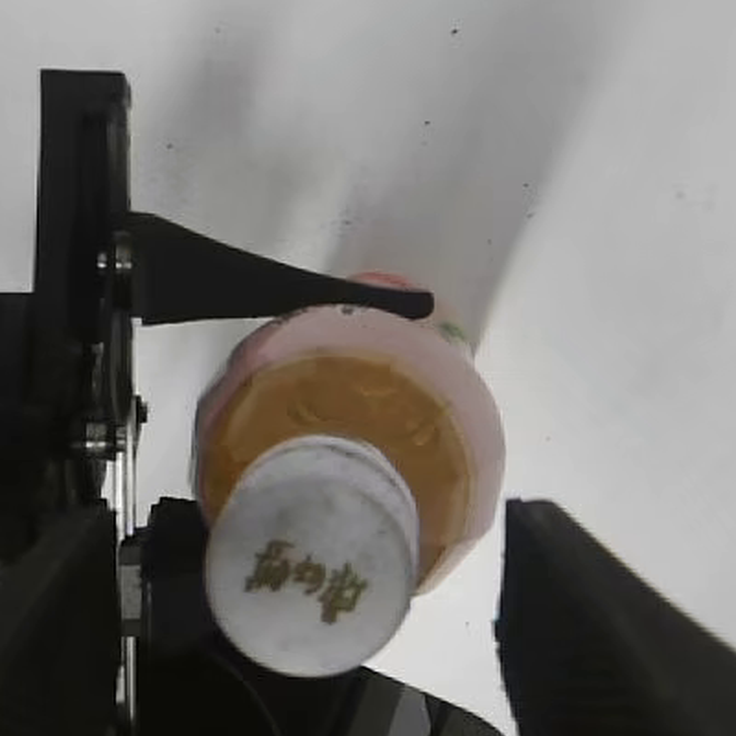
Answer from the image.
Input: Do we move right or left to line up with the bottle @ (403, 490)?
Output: right
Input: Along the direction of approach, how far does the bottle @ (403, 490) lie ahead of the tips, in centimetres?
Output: around 1.3 centimetres
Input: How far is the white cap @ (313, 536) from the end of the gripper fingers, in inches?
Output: around 0.2 inches
